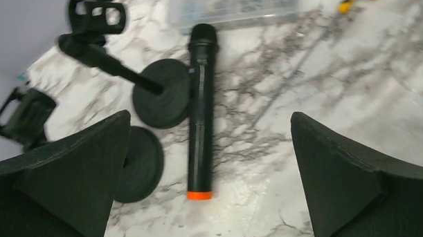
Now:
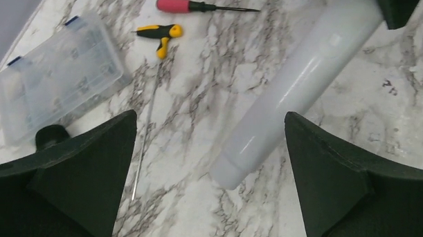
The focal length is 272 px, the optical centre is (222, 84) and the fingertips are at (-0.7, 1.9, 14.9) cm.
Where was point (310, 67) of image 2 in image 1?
out of view
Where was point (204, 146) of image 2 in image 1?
[345, 121]
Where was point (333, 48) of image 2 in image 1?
out of view
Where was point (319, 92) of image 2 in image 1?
out of view
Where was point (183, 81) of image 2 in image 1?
[352, 47]
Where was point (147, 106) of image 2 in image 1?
[303, 52]
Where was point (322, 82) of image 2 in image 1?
out of view
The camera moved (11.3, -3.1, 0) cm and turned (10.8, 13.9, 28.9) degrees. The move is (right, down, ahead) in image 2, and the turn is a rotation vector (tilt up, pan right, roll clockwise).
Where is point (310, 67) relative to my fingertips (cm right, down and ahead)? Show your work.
In image 1: out of view, so can't triangulate
Depth by eye ≈ 17.0 cm
Right of the camera = (x - centre x) · depth / focal length = (310 - 222) · 17.0 / 272 = 5.5 cm
Down from the camera = (y - centre y) · depth / focal length = (67 - 84) · 17.0 / 272 = -1.1 cm
From the fingertips = (right, down, depth) - fingertips = (5.5, -1.1, 17.0) - (-0.7, 1.9, 14.9) = (6.2, -3.0, 2.1) cm
Between the fingers? no
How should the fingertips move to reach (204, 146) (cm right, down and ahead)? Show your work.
In image 1: (345, 121)
Lens distortion: small
Corrected for the turn = (345, 121) rotated by (-10.8, -13.9, -28.9) degrees = (291, 122)
Parallax in x = 291 - 204 = 87 px
Pixels from centre = 291 - 222 = 69 px
Depth = (focal length · move right - pixels from centre · move ahead) / parallax = (272 · 11.3 - 69 · 0) / 87 = (3073.6 - 0) / 87 = 3073.6 / 87 = 35.3 cm
Right of the camera = (x - centre x) · depth / focal length = (204 - 222) · 35.3 / 272 = -2.3 cm
Down from the camera = (y - centre y) · depth / focal length = (146 - 84) · 35.3 / 272 = 8.0 cm
From the fingertips = (right, down, depth) - fingertips = (-2.3, 8.0, 35.3) - (-0.7, 1.9, 14.9) = (-1.6, 6.1, 20.4) cm
Between the fingers? no
